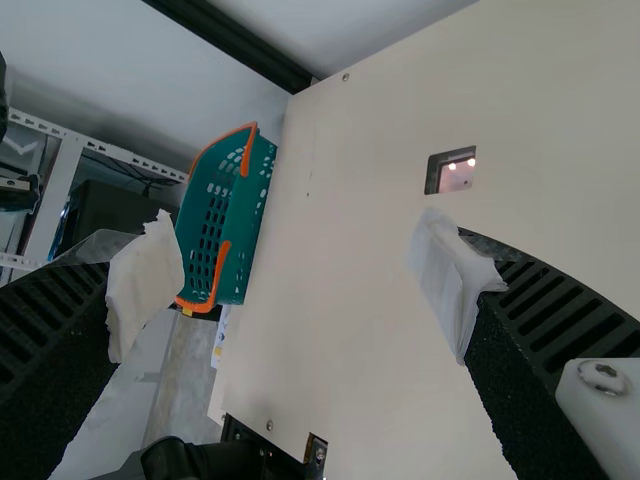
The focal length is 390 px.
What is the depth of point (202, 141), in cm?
124.5
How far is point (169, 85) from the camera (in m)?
0.941
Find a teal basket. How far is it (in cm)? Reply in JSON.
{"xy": [230, 200], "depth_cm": 71.5}
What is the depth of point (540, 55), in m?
0.395
